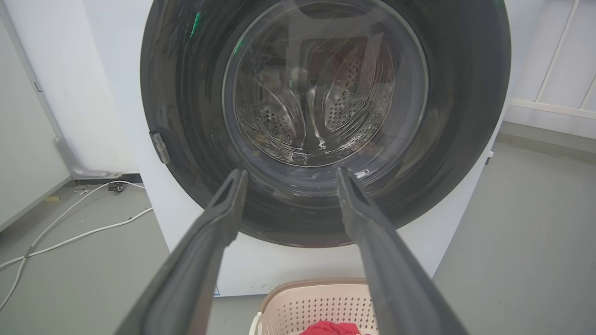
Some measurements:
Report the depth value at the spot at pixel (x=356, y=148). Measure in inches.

Estimated at 16.7in.

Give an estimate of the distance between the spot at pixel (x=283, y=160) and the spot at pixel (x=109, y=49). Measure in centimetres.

Around 29.5cm.

